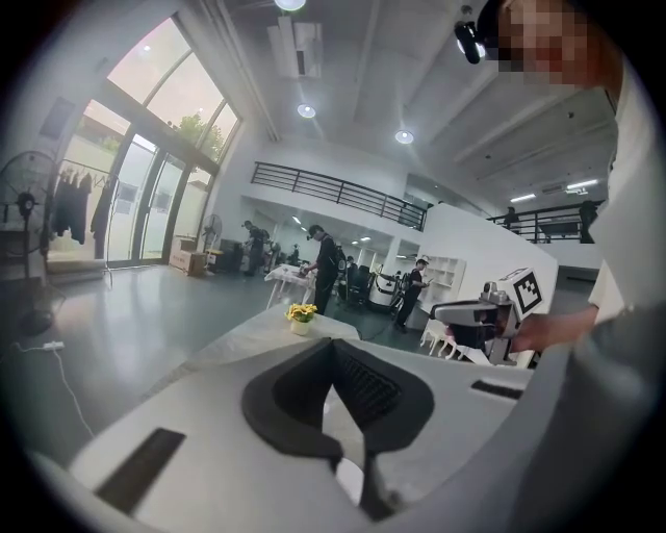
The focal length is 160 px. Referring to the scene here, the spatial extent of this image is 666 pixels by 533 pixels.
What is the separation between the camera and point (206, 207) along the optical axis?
138.47 inches

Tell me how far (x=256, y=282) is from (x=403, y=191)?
5682 millimetres

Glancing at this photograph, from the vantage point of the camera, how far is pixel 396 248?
487.9 cm

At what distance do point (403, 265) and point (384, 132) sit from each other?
180.88 inches

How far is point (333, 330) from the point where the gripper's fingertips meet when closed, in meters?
1.00

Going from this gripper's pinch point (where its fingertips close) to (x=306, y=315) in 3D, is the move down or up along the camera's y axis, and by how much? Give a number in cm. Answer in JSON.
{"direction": "down", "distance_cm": 25.8}

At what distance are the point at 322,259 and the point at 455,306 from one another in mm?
2136

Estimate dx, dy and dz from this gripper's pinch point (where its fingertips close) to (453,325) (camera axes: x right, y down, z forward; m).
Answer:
(0.200, 0.056, 0.103)

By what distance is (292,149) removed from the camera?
4.83 meters

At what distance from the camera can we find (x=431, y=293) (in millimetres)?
3350

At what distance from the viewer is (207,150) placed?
2.80 m

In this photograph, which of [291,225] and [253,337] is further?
[291,225]

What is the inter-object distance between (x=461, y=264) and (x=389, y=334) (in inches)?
85.22

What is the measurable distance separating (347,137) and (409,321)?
5845mm

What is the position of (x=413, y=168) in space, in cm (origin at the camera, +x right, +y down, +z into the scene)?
(299.2, -333.8, 472.9)

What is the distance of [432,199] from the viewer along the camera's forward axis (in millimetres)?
5455

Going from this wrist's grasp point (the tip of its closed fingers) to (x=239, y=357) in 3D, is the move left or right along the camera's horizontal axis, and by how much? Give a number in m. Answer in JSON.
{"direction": "left", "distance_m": 0.369}

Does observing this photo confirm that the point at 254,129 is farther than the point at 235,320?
Yes

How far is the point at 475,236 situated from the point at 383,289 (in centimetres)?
258.6

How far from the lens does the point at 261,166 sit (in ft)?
15.87

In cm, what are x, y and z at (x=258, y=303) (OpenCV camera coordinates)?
(-142.1, 84.5, 288.1)

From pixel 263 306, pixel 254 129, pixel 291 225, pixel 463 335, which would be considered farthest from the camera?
pixel 291 225

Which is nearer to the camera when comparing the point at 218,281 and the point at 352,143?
the point at 218,281

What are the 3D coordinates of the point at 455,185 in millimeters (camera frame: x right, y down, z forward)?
(4686, -2822, 4591)

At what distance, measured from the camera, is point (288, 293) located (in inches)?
131.52

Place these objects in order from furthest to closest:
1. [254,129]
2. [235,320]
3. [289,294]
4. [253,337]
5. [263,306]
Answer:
[254,129], [289,294], [263,306], [235,320], [253,337]

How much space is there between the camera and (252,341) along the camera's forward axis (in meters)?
0.64
